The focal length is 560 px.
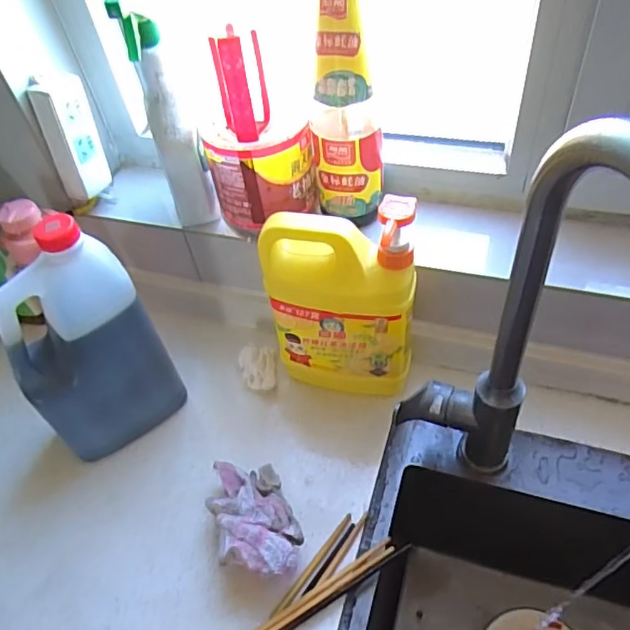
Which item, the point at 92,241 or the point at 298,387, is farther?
the point at 298,387

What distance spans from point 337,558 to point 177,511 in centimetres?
17.0

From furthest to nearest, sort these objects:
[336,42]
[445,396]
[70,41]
[70,41] > [445,396] > [336,42]

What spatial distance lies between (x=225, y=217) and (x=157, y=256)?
0.438 ft

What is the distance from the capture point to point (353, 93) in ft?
1.630

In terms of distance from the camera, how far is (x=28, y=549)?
0.555 metres

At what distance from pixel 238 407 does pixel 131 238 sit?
25.0 cm

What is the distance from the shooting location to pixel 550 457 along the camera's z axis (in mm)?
570

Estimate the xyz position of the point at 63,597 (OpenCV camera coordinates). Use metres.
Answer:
(-0.237, 0.267, 0.524)

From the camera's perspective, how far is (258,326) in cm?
71.9

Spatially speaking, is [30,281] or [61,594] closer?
[30,281]

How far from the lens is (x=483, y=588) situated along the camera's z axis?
0.697m

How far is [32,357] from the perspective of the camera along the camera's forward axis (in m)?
0.532

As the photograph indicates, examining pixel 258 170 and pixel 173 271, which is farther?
pixel 173 271

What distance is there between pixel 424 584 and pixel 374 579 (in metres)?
0.217

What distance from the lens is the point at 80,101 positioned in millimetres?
614

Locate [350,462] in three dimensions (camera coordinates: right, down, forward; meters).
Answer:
(0.037, 0.155, 0.582)

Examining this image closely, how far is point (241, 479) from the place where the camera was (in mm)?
529

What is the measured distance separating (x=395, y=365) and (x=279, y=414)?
0.147 m

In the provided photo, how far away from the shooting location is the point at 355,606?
1.631 ft

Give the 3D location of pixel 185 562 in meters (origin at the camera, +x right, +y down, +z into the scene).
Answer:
(-0.125, 0.238, 0.534)

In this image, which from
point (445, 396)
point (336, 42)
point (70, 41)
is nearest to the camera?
point (336, 42)

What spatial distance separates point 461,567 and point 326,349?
362 mm
